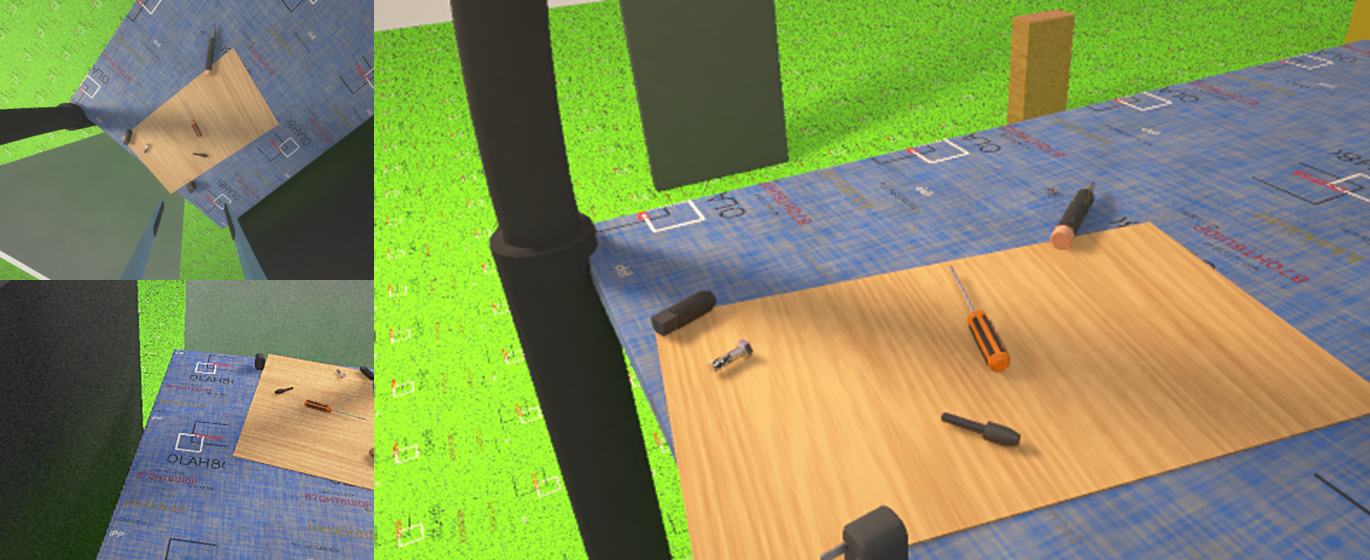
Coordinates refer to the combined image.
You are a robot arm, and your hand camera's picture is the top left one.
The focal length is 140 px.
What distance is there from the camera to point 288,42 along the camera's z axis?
1.248 feet

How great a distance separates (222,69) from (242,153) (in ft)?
0.907

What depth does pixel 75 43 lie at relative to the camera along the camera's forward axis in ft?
3.203

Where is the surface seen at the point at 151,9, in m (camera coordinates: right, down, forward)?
(-0.099, -0.358, 0.372)

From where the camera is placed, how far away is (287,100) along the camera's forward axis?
1.376 ft

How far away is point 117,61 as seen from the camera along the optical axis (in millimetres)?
408

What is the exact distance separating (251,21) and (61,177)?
0.828 metres

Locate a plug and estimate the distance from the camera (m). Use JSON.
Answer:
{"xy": [201, 154], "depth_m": 0.464}

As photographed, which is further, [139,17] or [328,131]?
[328,131]

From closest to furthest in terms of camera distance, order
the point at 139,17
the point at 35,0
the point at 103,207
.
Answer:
1. the point at 139,17
2. the point at 103,207
3. the point at 35,0

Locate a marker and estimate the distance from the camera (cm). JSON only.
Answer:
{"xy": [210, 52], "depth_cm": 37.6}

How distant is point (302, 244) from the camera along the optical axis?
0.419 metres

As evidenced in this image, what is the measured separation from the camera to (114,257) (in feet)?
1.510

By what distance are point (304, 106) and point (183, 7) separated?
45.7 cm

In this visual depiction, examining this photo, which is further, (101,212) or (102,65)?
(101,212)

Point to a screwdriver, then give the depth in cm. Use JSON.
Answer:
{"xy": [194, 125], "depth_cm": 43.1}

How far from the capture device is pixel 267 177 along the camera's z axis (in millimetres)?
489

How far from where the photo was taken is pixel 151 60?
404 mm

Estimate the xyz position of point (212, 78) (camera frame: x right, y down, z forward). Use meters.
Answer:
(0.076, -0.185, 0.409)

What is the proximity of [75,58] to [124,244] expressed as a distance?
1.260 m
